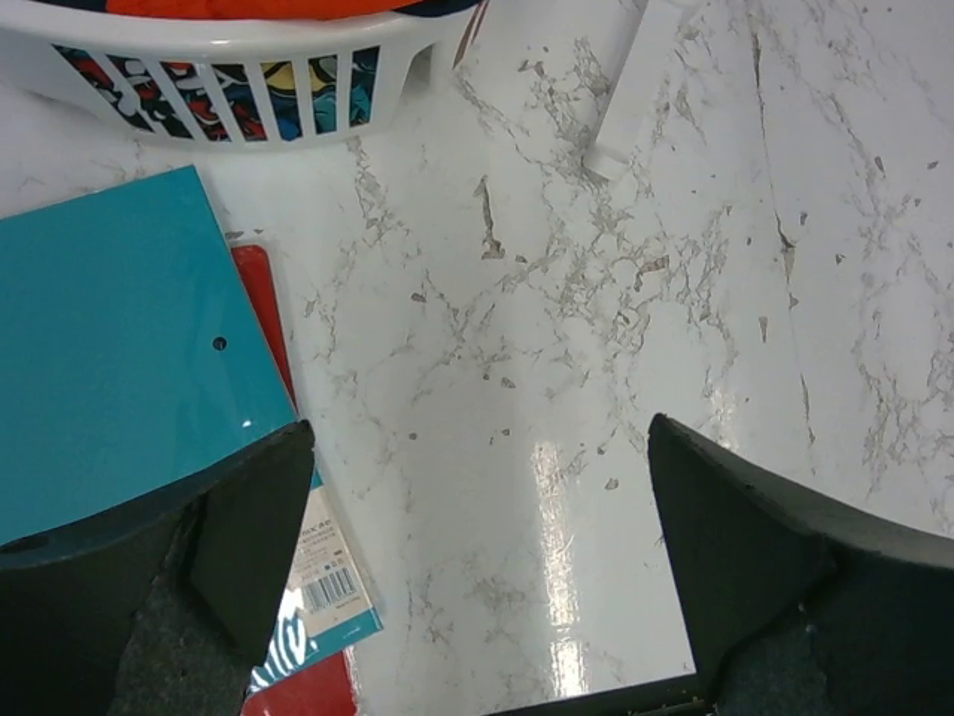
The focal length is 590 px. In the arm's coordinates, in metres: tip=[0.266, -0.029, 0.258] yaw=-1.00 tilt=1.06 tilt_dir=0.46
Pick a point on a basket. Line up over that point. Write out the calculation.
Basket: pixel (181, 36)
Spot straight below the gripper: (413, 448)
Gap right in the picture ≈ -0.108 m
Gap up in the picture ≈ 0.163 m
Picture right, in the arm's axes = (cos(yaw), sin(yaw)) = (cos(-1.00), sin(-1.00)) = (0.540, -0.841)
Picture up, in the arm's axes = (-sin(yaw), cos(yaw)) = (0.841, 0.540)
Move = gap right · picture right + gap up · picture up = -0.108 · (0.540, -0.841) + 0.163 · (0.841, 0.540) = (0.079, 0.179) m
New position = tip + move = (0.266, -0.029) + (0.079, 0.179) = (0.345, 0.150) m
Length of the move = √(0.079² + 0.179²) = 0.196 m
Lined up before moving (within 0.02 m)? 0.196 ≥ 0.02, so no
